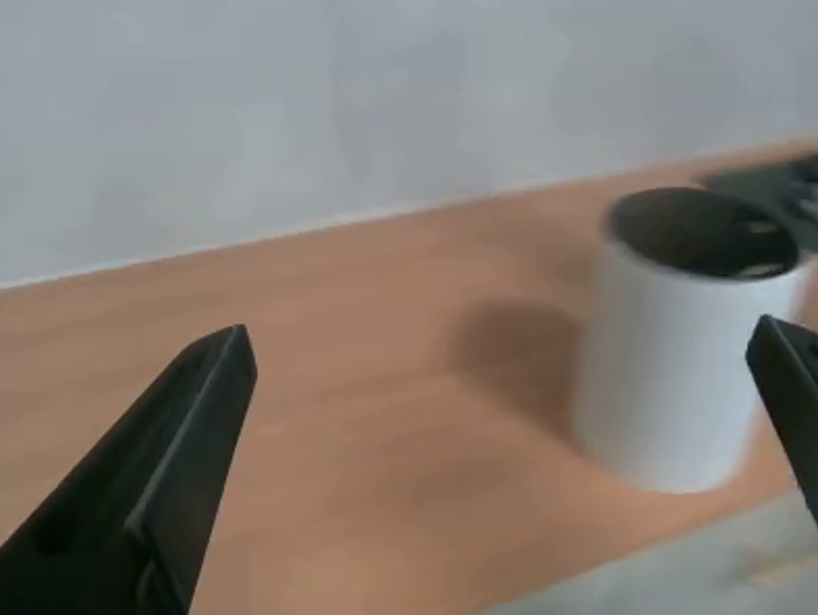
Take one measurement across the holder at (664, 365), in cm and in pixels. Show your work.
True span ≈ 23.7 cm
Edge pixels: (623, 475), (728, 195)
Apparent span = √((728 - 623)² + (475 - 195)²) = 299 px
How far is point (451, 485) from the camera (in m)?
0.55
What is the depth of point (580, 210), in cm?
92.9
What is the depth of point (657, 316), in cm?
46.1
